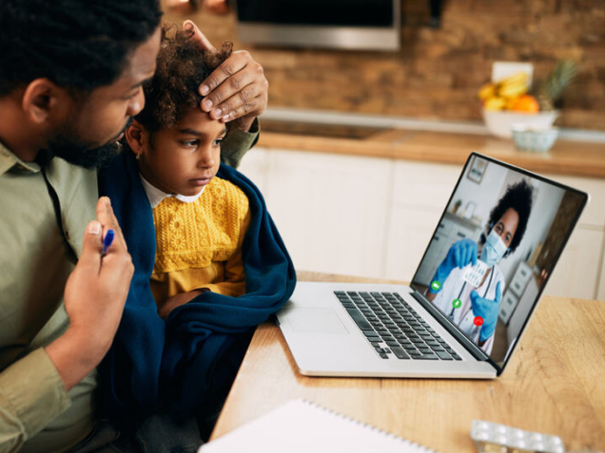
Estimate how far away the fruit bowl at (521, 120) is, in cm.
294.9
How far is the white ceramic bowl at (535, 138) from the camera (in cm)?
269.9
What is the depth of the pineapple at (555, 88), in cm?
297.1
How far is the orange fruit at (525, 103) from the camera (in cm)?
291.2
